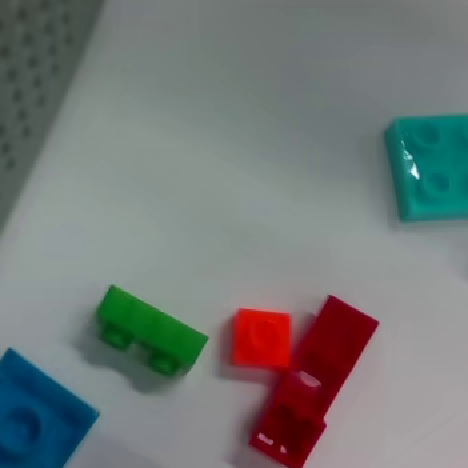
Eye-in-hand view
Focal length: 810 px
<question>depth from camera for the red block at (260, 332)
Roughly is fine. Reply in plain English.</question>
<answer>The depth is 23 centimetres.</answer>
<question>What depth would a depth sensor at the camera report for the blue block at (20, 428)? Roughly is fine. Reply in plain English.</question>
<answer>23 centimetres from the camera.</answer>
